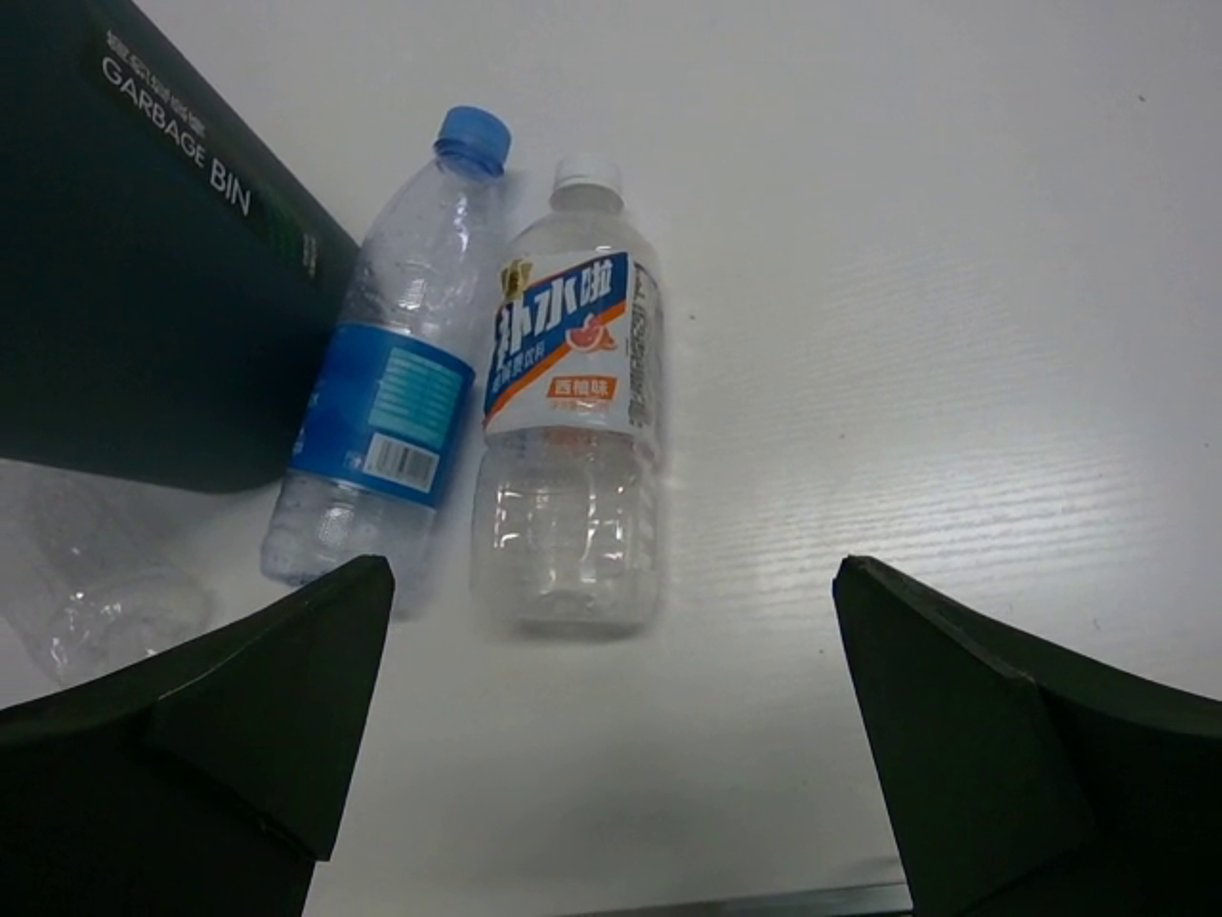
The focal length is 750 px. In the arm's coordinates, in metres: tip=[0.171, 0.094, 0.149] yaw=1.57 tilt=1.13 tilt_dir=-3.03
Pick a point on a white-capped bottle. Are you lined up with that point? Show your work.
White-capped bottle: at (566, 491)
Going straight down, the gripper lands at: (713, 625)
Gap right in the image ≈ -0.044 m
Gap up in the image ≈ 0.044 m
Image right, in the arm's axes = (cos(yaw), sin(yaw)) = (cos(1.57), sin(1.57)) = (0.001, 1.000)
Image up, in the arm's axes = (-sin(yaw), cos(yaw)) = (-1.000, 0.001)
Move = gap right · image right + gap up · image up = -0.044 · (0.001, 1.000) + 0.044 · (-1.000, 0.001) = (-0.044, -0.044) m
New position = tip + move = (0.171, 0.094) + (-0.044, -0.044) = (0.127, 0.050) m
Length of the move = √((-0.044)² + (-0.044)²) = 0.062 m
Lined up (within 0.02 m)? 0.062 ≥ 0.02, so no
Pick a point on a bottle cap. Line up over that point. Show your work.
Bottle cap: at (472, 132)
Going straight down, the gripper lands at: (713, 625)
Gap right in the image ≈ -0.093 m
Gap up in the image ≈ 0.213 m
Image right, in the arm's axes = (cos(yaw), sin(yaw)) = (cos(1.57), sin(1.57)) = (0.001, 1.000)
Image up, in the arm's axes = (-sin(yaw), cos(yaw)) = (-1.000, 0.001)
Move = gap right · image right + gap up · image up = -0.093 · (0.001, 1.000) + 0.213 · (-1.000, 0.001) = (-0.213, -0.093) m
New position = tip + move = (0.171, 0.094) + (-0.213, -0.093) = (-0.042, 0.001) m
Length of the move = √((-0.213)² + (-0.093)²) = 0.232 m
Lined up before moving (within 0.02 m)? 0.232 ≥ 0.02, so no
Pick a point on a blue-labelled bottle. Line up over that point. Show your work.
Blue-labelled bottle: at (375, 449)
Going straight down, the gripper lands at: (713, 625)
Gap right in the image ≈ -0.122 m
Gap up in the image ≈ 0.066 m
Image right, in the arm's axes = (cos(yaw), sin(yaw)) = (cos(1.57), sin(1.57)) = (0.001, 1.000)
Image up, in the arm's axes = (-sin(yaw), cos(yaw)) = (-1.000, 0.001)
Move = gap right · image right + gap up · image up = -0.122 · (0.001, 1.000) + 0.066 · (-1.000, 0.001) = (-0.066, -0.122) m
New position = tip + move = (0.171, 0.094) + (-0.066, -0.122) = (0.105, -0.028) m
Length of the move = √((-0.066)² + (-0.122)²) = 0.139 m
Lined up before moving (within 0.02 m)? 0.139 ≥ 0.02, so no
